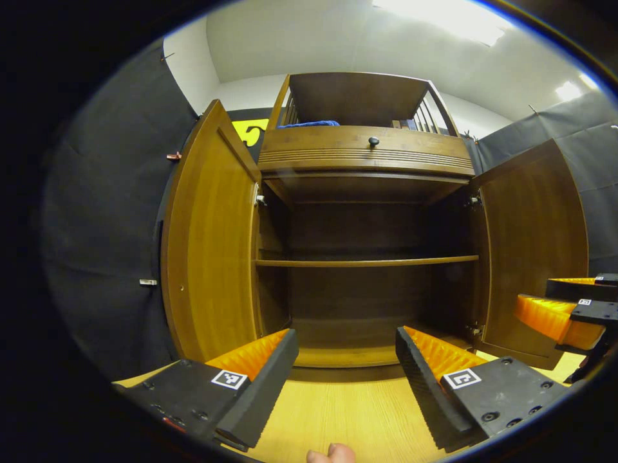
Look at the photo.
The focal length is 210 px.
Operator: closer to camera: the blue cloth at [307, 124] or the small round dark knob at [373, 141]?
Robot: Pretty sure it's the small round dark knob.
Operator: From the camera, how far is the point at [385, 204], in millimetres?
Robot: Its depth is about 781 millimetres.
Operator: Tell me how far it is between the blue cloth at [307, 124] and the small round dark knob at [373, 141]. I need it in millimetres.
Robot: approx 226 millimetres
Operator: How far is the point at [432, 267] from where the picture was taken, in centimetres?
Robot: Roughly 67.1 centimetres from the viewpoint.
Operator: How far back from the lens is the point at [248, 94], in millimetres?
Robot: Looks like 1149 millimetres.
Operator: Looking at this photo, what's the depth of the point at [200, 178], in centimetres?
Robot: Approximately 21.7 centimetres.
